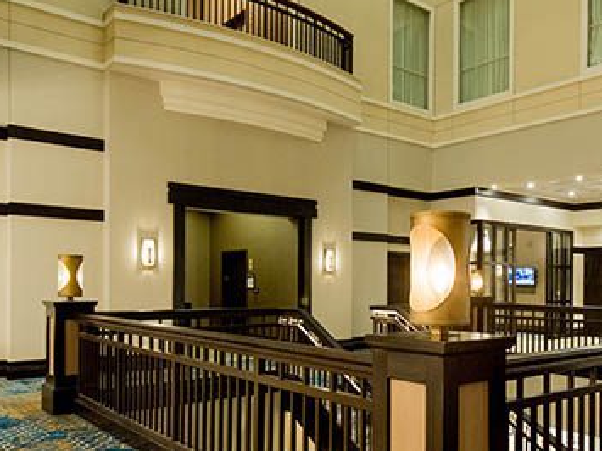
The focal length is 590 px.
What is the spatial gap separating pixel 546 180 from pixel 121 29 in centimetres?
711

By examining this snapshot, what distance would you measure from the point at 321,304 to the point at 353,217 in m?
1.95

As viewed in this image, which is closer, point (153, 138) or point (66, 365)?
point (66, 365)

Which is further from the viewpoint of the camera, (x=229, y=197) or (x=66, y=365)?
(x=229, y=197)

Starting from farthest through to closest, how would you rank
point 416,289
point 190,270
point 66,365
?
point 190,270
point 66,365
point 416,289

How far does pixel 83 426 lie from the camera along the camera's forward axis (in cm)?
519

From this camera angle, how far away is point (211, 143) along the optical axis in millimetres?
9104

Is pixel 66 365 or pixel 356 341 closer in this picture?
pixel 66 365

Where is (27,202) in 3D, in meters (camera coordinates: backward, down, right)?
(-7.98, -0.25, -3.41)

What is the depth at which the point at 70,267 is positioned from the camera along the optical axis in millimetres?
6123

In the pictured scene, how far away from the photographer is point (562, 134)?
9.75m

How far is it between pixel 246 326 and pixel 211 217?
6.41 metres

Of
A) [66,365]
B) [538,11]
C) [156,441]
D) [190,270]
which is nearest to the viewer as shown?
[156,441]

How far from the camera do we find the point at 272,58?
887 cm

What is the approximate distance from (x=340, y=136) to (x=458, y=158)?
274 centimetres

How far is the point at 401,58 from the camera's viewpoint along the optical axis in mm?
12062

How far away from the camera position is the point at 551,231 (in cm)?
1403

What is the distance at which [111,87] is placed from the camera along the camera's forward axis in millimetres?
8488

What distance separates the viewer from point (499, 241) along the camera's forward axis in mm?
12429

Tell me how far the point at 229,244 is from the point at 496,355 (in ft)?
35.8

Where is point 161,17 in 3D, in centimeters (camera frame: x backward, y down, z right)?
(-821, -267, -175)

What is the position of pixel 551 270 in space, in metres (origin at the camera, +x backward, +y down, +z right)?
(-14.03, 1.13, 6.24)

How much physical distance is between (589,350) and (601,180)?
9.66 m
